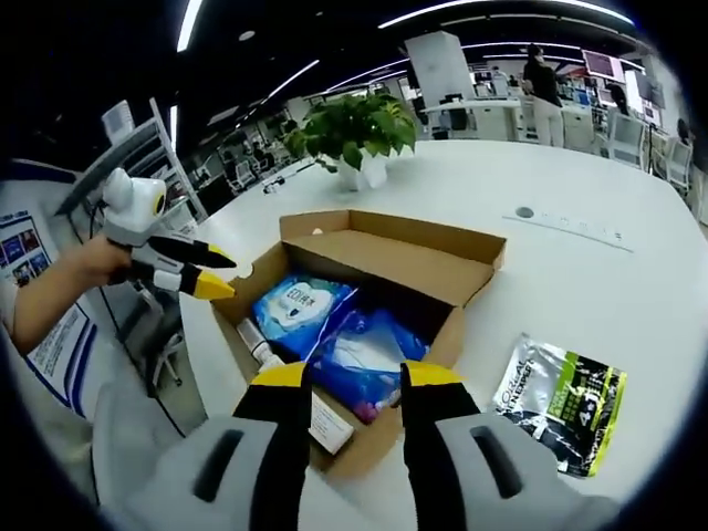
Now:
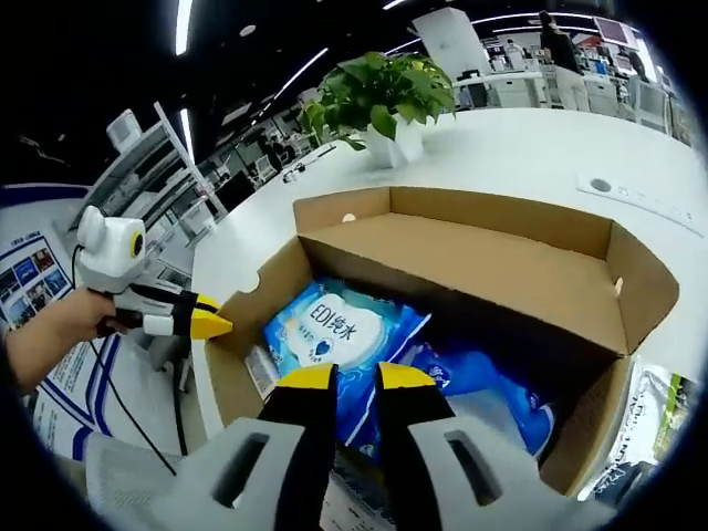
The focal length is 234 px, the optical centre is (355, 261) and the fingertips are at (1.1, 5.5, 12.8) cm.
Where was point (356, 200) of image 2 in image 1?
[324, 219]
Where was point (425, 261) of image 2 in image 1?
[367, 262]
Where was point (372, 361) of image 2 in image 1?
[324, 317]
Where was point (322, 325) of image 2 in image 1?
[294, 300]
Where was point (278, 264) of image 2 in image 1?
[266, 260]
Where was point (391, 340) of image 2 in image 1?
[333, 303]
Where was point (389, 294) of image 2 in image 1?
[337, 279]
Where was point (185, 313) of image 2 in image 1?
[192, 274]
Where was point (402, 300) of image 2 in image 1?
[343, 282]
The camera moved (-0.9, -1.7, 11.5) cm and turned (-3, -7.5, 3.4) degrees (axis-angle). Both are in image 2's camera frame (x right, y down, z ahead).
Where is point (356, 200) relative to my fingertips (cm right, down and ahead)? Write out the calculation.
In image 1: (324, 219)
Lens distortion: small
Corrected for the turn = (324, 219) rotated by (3, 7.5, -3.4) degrees = (352, 208)
Parallax in y = 208 − 200 = 8 px, too small to triangulate
Depth ≈ 29.6 cm
Right of the camera ≈ 0.2 cm
Down from the camera ≈ -7.9 cm
From the fingertips = (right, down, depth) − fingertips = (0.2, -7.9, 29.6) − (1.1, 5.5, 12.8) = (-0.9, -13.4, 16.8) cm
Between the fingers? no
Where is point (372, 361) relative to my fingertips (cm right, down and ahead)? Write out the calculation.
In image 1: (324, 317)
Lens distortion: too large to triangulate
Depth ≈ 14.1 cm
Right of the camera ≈ 1.1 cm
Down from the camera ≈ 6.4 cm
From the fingertips = (right, down, depth) − fingertips = (1.1, 6.4, 14.1) − (1.1, 5.5, 12.8) = (0.0, 0.9, 1.3) cm
Between the fingers? maybe
